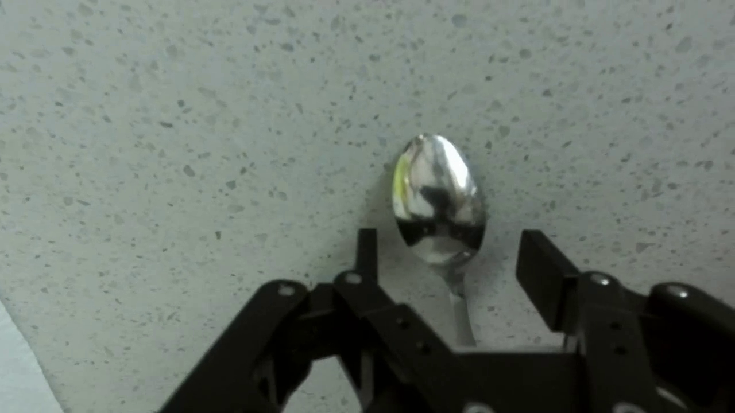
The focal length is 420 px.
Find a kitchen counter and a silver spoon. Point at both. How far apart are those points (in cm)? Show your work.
Kitchen counter: at (172, 86), depth ≈ 14.5 cm
Silver spoon: at (439, 200), depth ≈ 15.5 cm
Difference in the image plane ≈ 10.1 cm
Depth difference = 15.5 - 14.5 = 1.0 cm
Straight-line distance = √(difference in the image plane² + depth difference²) = √(10.1² + 1.0²) = 10.1 cm
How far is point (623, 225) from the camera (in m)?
0.170
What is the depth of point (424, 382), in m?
0.075
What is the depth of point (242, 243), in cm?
17.0
